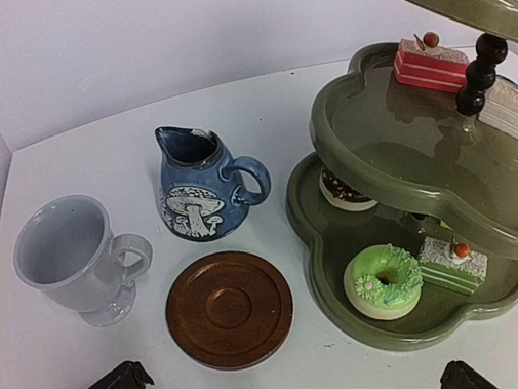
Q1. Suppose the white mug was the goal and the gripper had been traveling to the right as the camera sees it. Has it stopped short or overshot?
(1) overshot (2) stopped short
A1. 1

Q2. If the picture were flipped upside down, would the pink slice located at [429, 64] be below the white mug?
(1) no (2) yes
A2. 2

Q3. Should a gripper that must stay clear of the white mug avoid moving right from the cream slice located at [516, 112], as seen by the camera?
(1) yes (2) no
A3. 2

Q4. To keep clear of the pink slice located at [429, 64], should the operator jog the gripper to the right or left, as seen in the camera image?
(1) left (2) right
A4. 1

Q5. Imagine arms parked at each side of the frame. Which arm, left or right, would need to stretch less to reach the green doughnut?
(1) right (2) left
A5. 1

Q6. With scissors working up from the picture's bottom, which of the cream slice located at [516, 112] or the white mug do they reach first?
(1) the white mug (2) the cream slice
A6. 1

